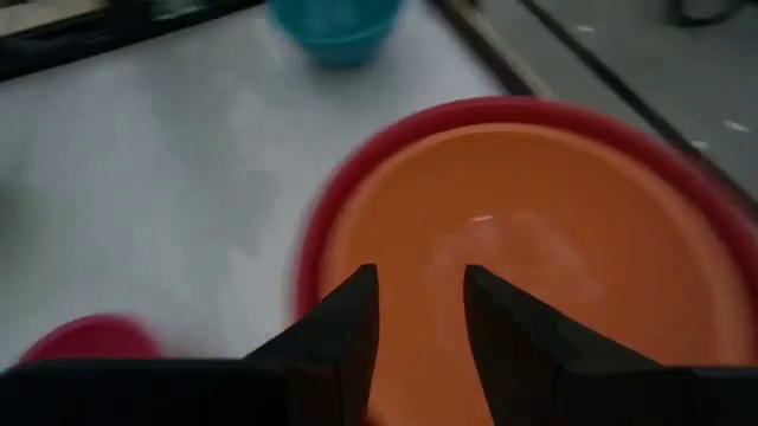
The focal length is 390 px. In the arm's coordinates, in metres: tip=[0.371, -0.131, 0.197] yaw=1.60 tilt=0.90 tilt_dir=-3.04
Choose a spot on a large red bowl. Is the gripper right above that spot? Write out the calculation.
Large red bowl: pixel (310, 256)
Spot straight below the gripper: (417, 365)
Error right in the image ≈ -0.064 m
Error up in the image ≈ 0.061 m
Image right, in the arm's axes = (cos(yaw), sin(yaw)) = (cos(1.60), sin(1.60)) = (-0.029, 1.000)
Image up, in the arm's axes = (-sin(yaw), cos(yaw)) = (-1.000, -0.029)
Move = error right * image right + error up * image up = -0.064 * (-0.029, 1.000) + 0.061 * (-1.000, -0.029) = (-0.059, -0.066) m
Goal = tip + move = (0.371, -0.131) + (-0.059, -0.066) = (0.312, -0.197) m
Length of the move = sqrt((-0.059)^2 + (-0.066)^2) = 0.089 m
Lined up (within 0.02 m)? 0.089 >= 0.02, so no
